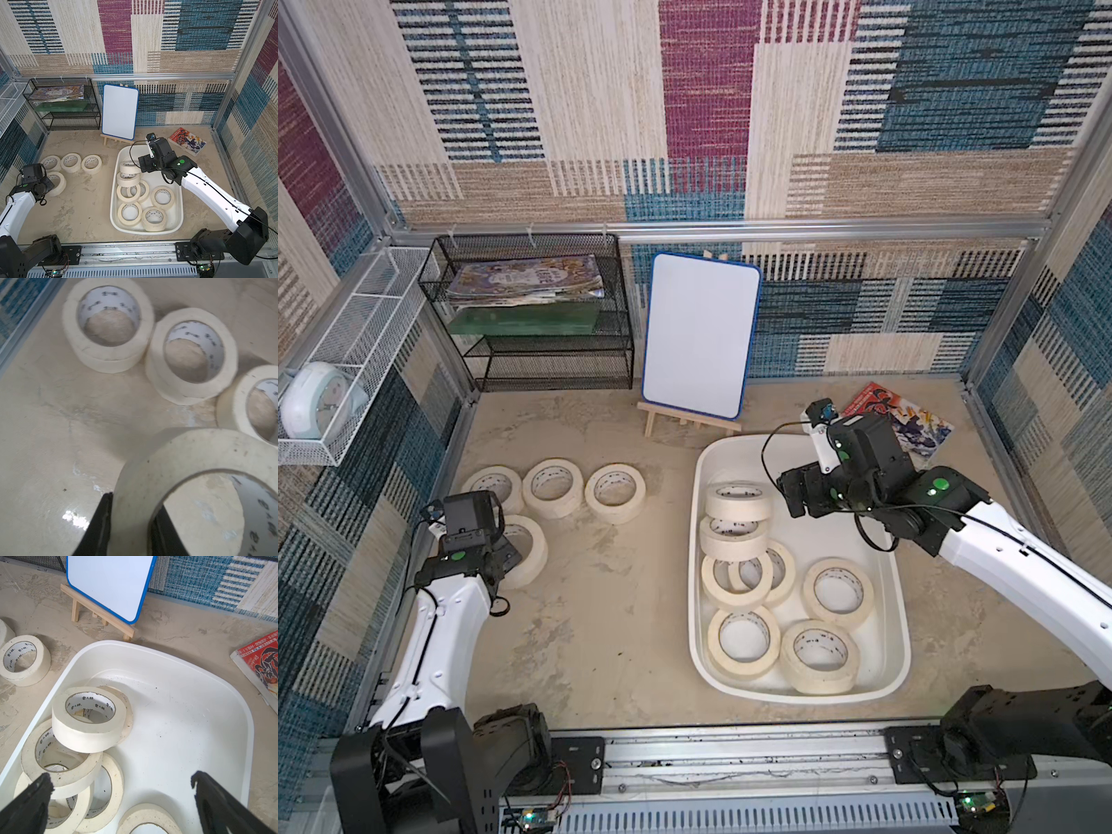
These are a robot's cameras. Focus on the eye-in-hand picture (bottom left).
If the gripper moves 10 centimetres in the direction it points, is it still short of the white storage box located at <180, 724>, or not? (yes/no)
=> Yes
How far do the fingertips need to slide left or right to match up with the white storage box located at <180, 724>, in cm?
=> 12 to the right
